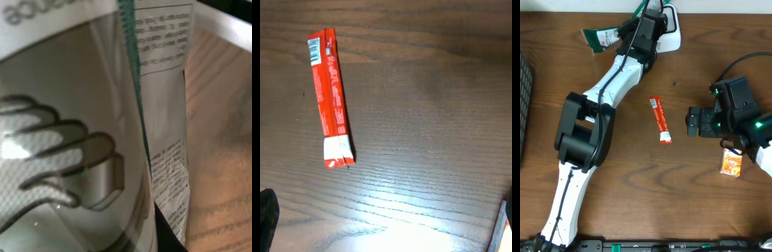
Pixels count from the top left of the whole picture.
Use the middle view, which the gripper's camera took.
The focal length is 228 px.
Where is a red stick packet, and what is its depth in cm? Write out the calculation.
Location: (331, 94)
Endpoints: (322, 30), (341, 166)
Size in the image = √((341 - 322)² + (166 - 30)²) = 137 px
Actual size ≈ 15.7 cm
Distance from the camera = focal length · actual size / size in the image = 228 · 15.7 / 137 = 26.1 cm
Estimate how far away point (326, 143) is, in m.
0.256
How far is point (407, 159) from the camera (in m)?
0.238
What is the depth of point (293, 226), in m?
0.272
